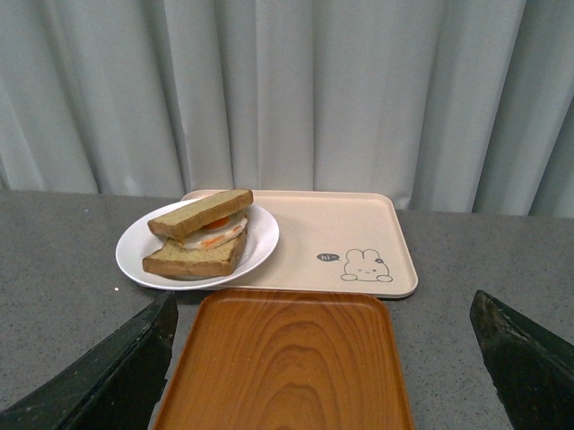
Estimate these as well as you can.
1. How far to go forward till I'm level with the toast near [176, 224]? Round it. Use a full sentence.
The toast near [176, 224] lies ahead of the gripper tips, along the gripper axis, by 33 centimetres.
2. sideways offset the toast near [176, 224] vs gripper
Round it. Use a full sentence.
Compared with the fingertips, the toast near [176, 224] sits off to the side by 16 centimetres left.
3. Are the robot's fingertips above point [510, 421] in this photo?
Yes.
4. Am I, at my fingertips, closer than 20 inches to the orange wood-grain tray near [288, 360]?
Yes
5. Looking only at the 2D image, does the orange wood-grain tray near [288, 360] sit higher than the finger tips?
No.
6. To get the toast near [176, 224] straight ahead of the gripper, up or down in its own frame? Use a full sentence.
In the gripper's own frame, pointing straight at the toast near [176, 224] requires the gripper to move down.
